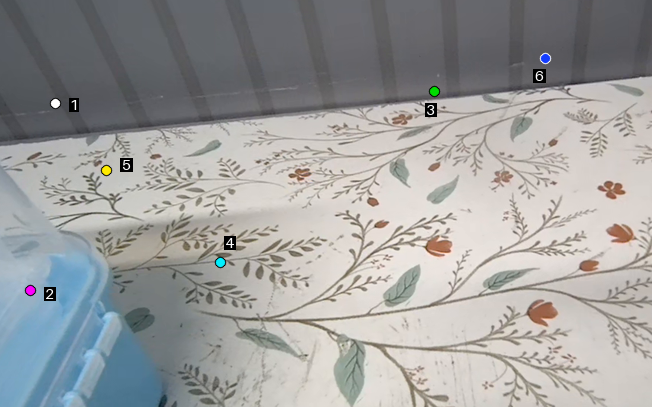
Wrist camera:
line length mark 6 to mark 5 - 36 centimeters
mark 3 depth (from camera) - 47 centimeters
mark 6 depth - 43 centimeters
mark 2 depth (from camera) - 21 centimeters
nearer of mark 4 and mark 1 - mark 4
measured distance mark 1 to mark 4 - 29 centimeters
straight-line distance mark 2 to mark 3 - 35 centimeters
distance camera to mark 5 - 44 centimeters
